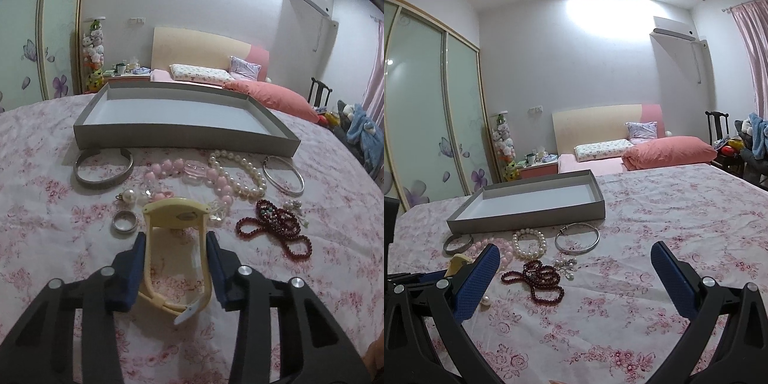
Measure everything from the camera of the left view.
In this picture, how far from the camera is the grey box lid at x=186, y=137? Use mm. 210 mm
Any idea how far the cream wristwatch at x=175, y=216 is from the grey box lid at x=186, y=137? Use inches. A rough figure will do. 5 in
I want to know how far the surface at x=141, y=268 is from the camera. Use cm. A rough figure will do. 9 cm
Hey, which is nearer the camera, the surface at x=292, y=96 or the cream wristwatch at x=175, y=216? the cream wristwatch at x=175, y=216
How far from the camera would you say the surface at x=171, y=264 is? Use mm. 125 mm
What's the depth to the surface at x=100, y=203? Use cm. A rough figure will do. 15 cm
